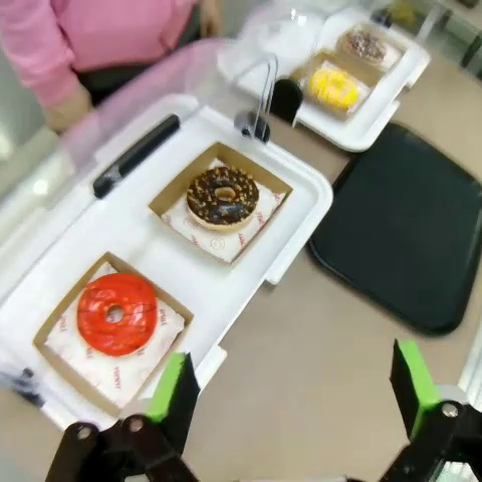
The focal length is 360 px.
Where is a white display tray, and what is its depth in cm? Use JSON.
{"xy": [149, 245], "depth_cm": 44.4}
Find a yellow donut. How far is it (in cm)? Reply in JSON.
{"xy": [331, 85], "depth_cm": 59.3}
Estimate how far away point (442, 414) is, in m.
0.09
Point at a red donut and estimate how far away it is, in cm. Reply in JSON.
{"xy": [117, 303], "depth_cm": 37.1}
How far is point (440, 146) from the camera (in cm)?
63.3
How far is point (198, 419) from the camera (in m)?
0.37
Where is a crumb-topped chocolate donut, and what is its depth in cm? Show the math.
Location: (223, 196)
Endpoints: (187, 198), (258, 198)
Span in pixels = 258 - 187 = 71 px
True span: about 9.2 cm
Distance from the camera = focal length * true span / span in pixels = 360 * 9.2 / 71 = 46.6 cm
